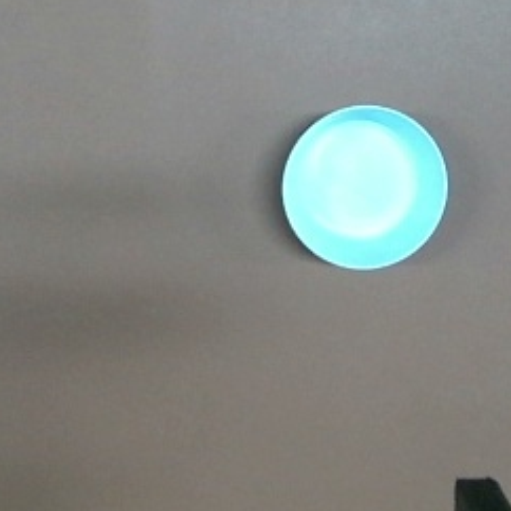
The width across the blue bowl at <364, 174> works out to 12.1 cm.
The image puts the blue bowl at <364, 174> at a depth of 62.1 cm.
